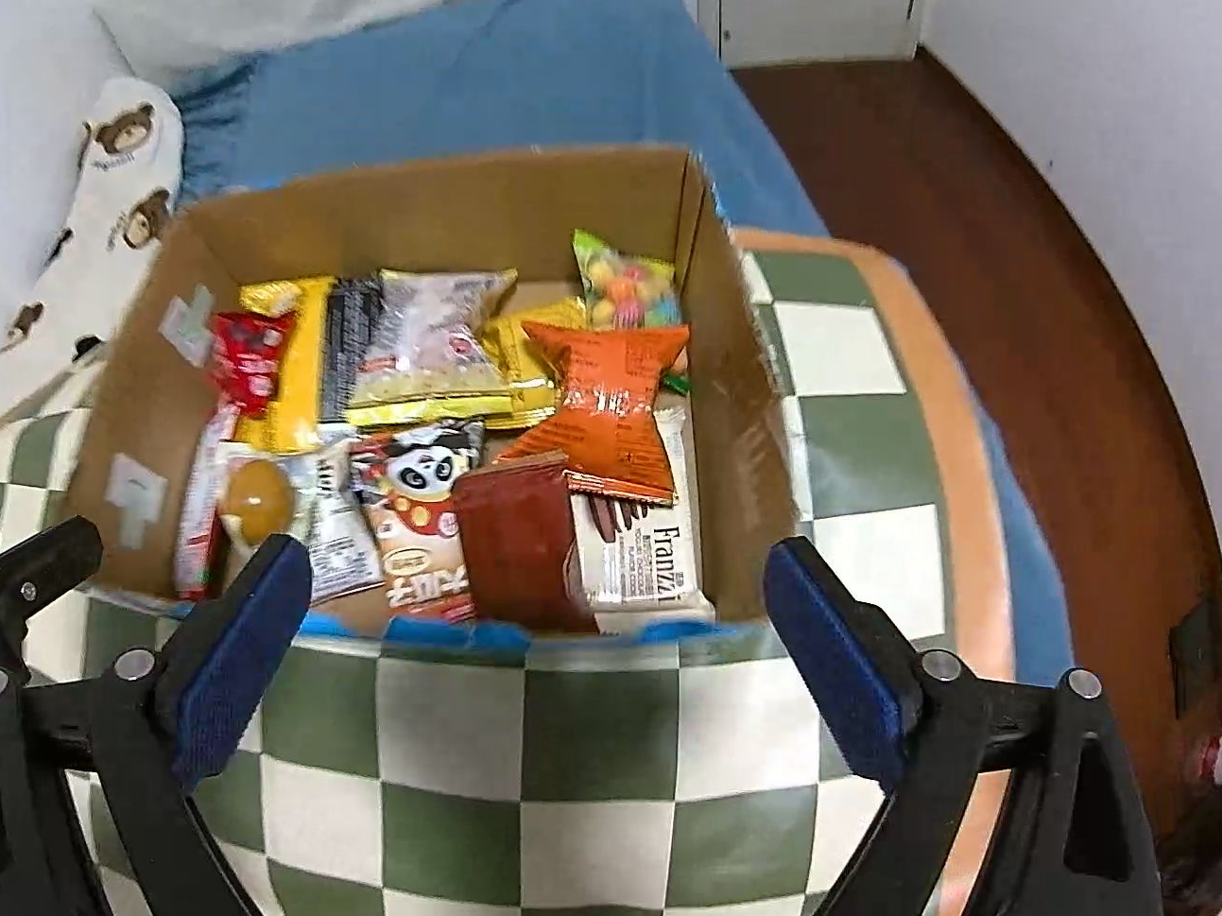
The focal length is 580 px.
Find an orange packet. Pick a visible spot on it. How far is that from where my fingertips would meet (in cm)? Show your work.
Where the fingertips would meet: at (540, 537), depth: about 12.9 cm
Orange packet: at (616, 398), depth: about 25.8 cm
Forward = object depth - fingertip depth = 25.8 - 12.9 = 12.9 cm
Right of the fingertips: about 3.5 cm
Down from the fingertips: about -2.7 cm
Distance = sqrt(forward^2 + right^2 + down^2) = sqrt(12.9^2 + 3.5^2 + (-2.7)^2) = 13.6 cm
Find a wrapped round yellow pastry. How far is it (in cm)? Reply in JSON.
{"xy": [257, 488], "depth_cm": 26.8}
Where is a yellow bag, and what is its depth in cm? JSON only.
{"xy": [285, 379], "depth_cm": 32.2}
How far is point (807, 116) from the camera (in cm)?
152.6
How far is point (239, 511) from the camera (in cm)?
25.8
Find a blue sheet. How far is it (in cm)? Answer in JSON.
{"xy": [503, 86], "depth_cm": 104.2}
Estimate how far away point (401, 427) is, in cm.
31.2
